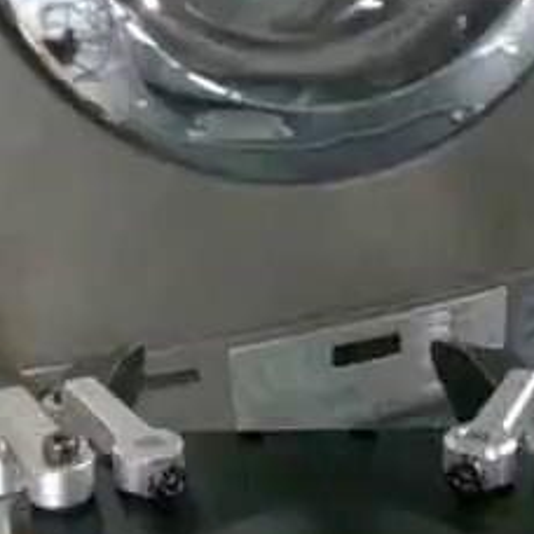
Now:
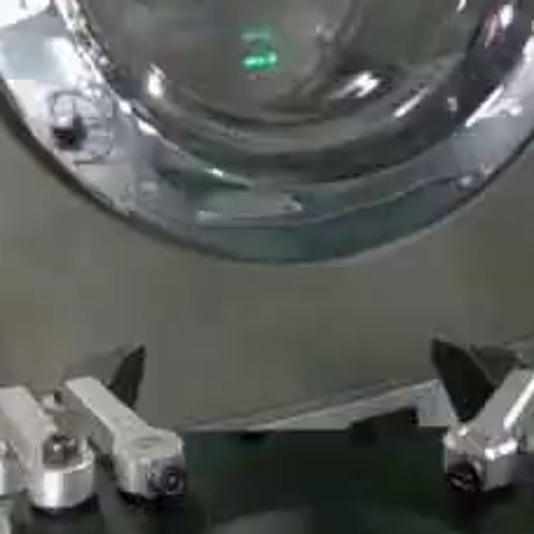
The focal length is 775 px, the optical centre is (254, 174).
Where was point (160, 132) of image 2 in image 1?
[158, 44]
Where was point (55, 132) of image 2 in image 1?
[47, 44]
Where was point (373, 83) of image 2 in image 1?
[376, 5]
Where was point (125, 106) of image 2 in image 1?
[121, 16]
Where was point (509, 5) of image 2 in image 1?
out of view
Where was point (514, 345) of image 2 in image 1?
[499, 279]
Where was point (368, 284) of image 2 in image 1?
[359, 212]
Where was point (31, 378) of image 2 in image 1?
[17, 290]
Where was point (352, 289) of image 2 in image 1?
[343, 216]
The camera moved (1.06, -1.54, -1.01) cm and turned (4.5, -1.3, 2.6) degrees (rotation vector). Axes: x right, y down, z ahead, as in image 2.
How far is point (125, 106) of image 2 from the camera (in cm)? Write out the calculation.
In image 1: (121, 16)
Lens distortion: small
Without the rotation = (121, 16) rotated by (-4.5, 1.3, -2.6) degrees = (135, 85)
Disparity in y = 85 − 106 = -21 px
Pixels from centre = 85 − 174 = -89 px
Depth = (focal length × move down − pixels from centre × move ahead) / disparity = (775 × (-1.54) − (-89) × (-1.01)) / (-21) = (-1193.5 − 89.89) / (-21) = -1283.39 / (-21) = 61.1 cm
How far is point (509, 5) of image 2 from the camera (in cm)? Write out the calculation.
In image 1: out of view, so can't triangulate
Depth ≈ 66.6 cm
